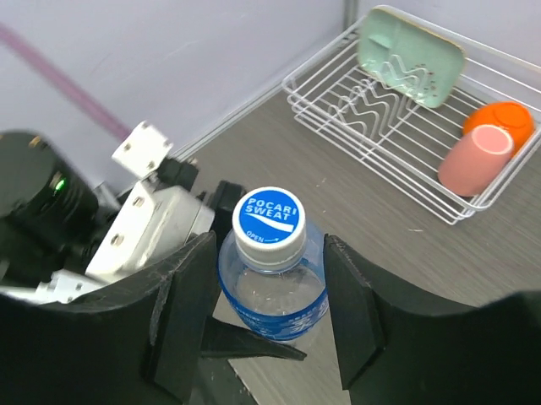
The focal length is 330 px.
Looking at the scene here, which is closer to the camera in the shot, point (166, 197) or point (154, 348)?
point (154, 348)

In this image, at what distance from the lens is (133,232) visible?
0.146 meters

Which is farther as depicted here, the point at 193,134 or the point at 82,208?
the point at 193,134

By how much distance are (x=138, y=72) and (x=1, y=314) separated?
63.6 cm

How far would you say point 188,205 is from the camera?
15.1 centimetres

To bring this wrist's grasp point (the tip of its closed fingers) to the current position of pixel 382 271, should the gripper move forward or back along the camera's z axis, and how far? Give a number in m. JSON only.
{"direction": "back", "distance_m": 0.050}

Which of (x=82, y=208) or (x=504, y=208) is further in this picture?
(x=504, y=208)

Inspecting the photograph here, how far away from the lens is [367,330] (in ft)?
0.269

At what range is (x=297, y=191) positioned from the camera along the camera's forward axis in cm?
63.2

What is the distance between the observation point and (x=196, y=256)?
123 millimetres

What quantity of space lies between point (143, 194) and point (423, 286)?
1.619ft

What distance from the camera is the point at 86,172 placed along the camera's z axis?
0.654 m

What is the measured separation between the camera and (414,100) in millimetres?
674

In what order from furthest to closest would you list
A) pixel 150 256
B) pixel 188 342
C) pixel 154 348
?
pixel 150 256 > pixel 188 342 > pixel 154 348

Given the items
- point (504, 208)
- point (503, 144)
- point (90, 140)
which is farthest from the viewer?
point (90, 140)

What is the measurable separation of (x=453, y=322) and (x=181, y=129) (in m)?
0.756

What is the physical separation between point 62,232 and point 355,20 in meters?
0.889

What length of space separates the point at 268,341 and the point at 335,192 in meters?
0.428

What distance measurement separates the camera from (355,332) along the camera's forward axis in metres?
0.093

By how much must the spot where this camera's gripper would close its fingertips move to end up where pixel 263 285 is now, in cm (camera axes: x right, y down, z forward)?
(-0.1, 2.3, 1.2)

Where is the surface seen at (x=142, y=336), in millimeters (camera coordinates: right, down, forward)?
(-29, 30, 73)

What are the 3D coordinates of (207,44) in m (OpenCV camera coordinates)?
(-0.126, -0.309, 0.644)

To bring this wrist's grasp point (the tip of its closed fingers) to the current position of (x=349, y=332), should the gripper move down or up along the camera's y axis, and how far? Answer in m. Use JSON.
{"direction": "down", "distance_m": 0.022}

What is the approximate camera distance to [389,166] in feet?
2.048

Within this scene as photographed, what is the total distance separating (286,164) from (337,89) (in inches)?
8.66

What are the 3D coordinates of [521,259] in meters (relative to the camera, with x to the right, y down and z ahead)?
(0.398, 0.091, 0.521)

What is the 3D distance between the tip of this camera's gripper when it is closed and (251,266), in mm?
13
